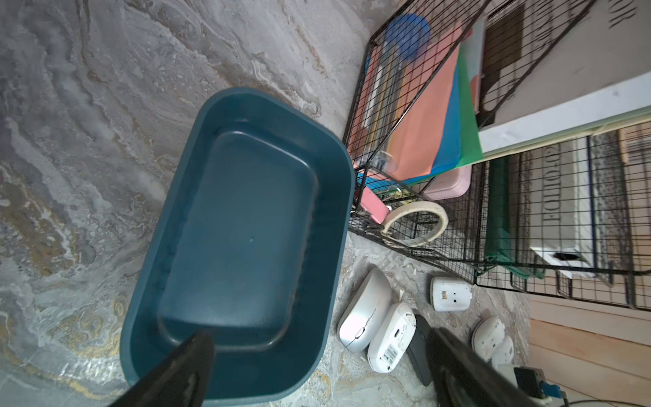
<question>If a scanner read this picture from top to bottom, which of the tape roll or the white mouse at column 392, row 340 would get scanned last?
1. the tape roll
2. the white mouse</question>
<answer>2</answer>
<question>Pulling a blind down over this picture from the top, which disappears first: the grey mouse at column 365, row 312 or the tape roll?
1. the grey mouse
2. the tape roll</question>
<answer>2</answer>
